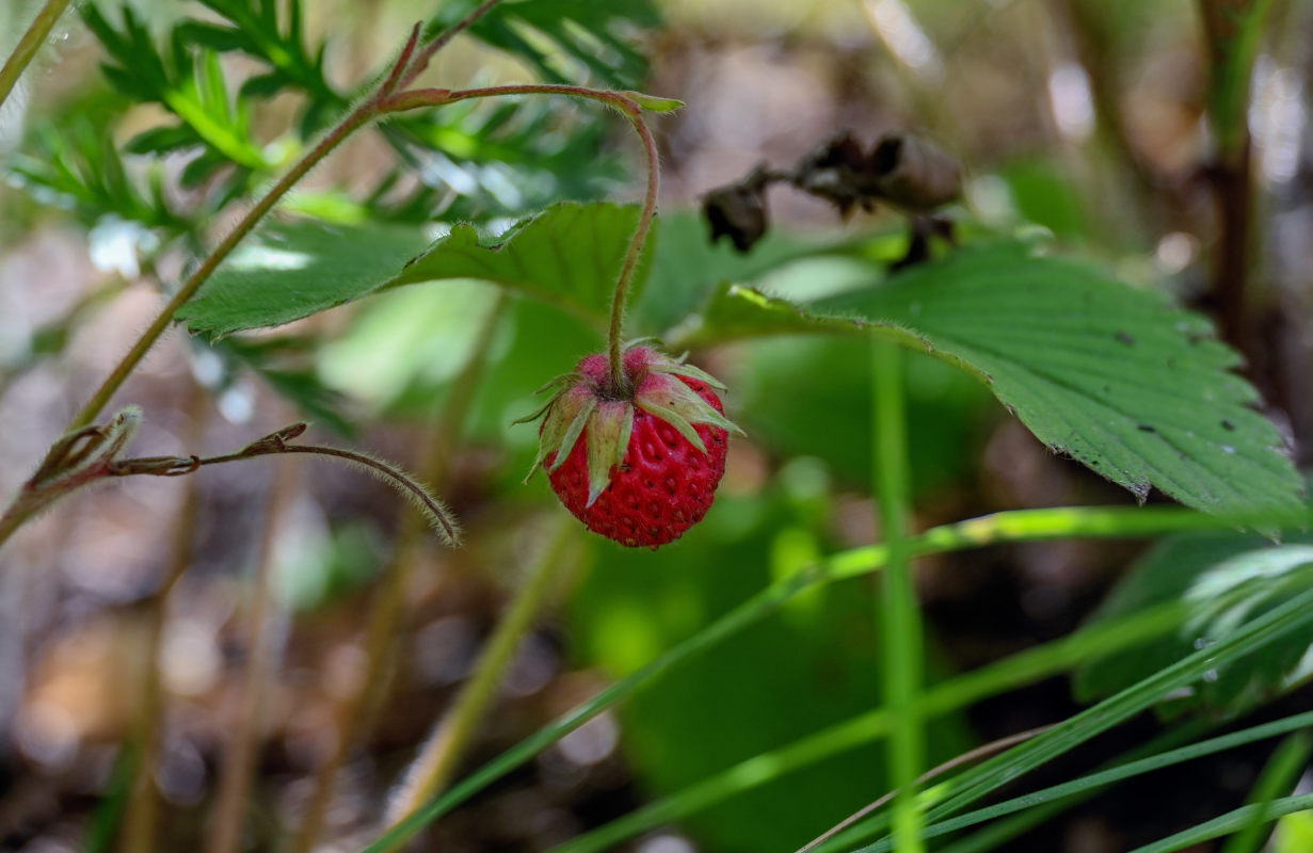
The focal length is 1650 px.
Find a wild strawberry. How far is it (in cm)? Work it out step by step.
Pixel: (635, 447)
Edges: (595, 354), (674, 538)
Apparent size = sqrt((674 - 595)^2 + (538 - 354)^2) = 200 px
Physical size: about 1.3 cm
Distance = focal length * physical size / apparent size = 1650 * 1.3 / 200 = 10.7 cm
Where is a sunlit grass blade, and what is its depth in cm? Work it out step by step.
Pixel: (811, 579)
Edges: (370, 848), (1237, 520)
Apparent size = sqrt((1237 - 370)^2 + (848 - 520)^2) = 927 px
Physical size: about 6.6 cm
Distance = focal length * physical size / apparent size = 1650 * 6.6 / 927 = 11.7 cm
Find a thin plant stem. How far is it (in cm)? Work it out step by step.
Pixel: (898, 591)
Edges: (886, 342), (910, 851)
Apparent size = sqrt((910 - 886)^2 + (851 - 342)^2) = 510 px
Physical size: about 3.4 cm
Distance = focal length * physical size / apparent size = 1650 * 3.4 / 510 = 11.0 cm
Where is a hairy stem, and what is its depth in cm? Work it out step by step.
Pixel: (217, 260)
Edges: (0, 540), (367, 102)
Apparent size = sqrt((367 - 0)^2 + (540 - 102)^2) = 571 px
Physical size: about 3.6 cm
Distance = focal length * physical size / apparent size = 1650 * 3.6 / 571 = 10.4 cm
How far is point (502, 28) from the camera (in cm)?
13.0
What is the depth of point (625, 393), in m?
0.107
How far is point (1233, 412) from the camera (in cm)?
11.8
